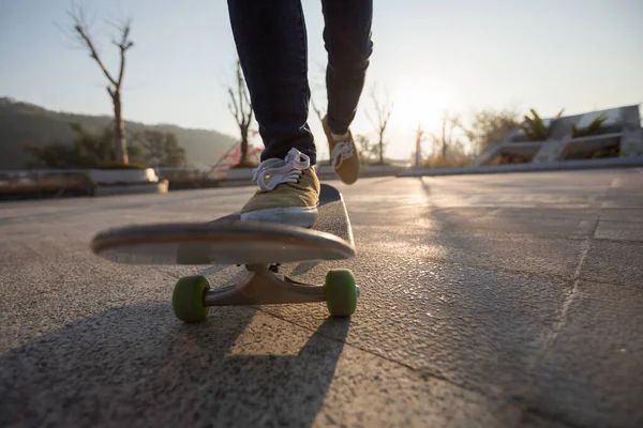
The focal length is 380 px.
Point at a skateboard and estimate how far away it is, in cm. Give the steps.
Pixel: (243, 253)
Edge pixels: (93, 253), (355, 255)
Size in pixels = √((355 - 93)² + (255 - 253)²) = 262 px
Physical size ≈ 22.7 cm
Distance = focal length × physical size / size in pixels = 380 × 22.7 / 262 = 32.9 cm
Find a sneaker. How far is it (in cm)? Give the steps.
Pixel: (284, 192)
Edge pixels: (257, 220), (310, 159)
Size in pixels = √((310 - 257)² + (220 - 159)²) = 81 px
Physical size ≈ 11.2 cm
Distance = focal length × physical size / size in pixels = 380 × 11.2 / 81 = 52.5 cm
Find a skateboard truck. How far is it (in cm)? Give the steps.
Pixel: (265, 293)
Edge pixels: (173, 295), (359, 289)
Size in pixels = √((359 - 173)² + (295 - 289)²) = 186 px
Physical size ≈ 19.3 cm
Distance = focal length × physical size / size in pixels = 380 × 19.3 / 186 = 39.4 cm
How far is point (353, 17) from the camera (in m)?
0.67
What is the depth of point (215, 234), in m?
0.28
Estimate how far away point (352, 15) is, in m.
0.67
